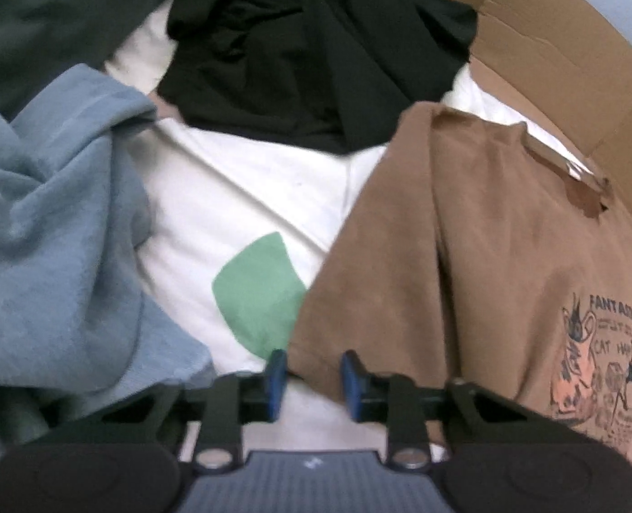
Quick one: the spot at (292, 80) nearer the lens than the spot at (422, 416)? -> No.
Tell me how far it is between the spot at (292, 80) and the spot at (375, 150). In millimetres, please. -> Roughly 77 mm.
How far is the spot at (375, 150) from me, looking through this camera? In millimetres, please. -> 218 mm.
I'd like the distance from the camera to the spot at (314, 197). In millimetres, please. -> 196 mm, roughly.
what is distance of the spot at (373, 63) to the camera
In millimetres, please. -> About 221 mm.
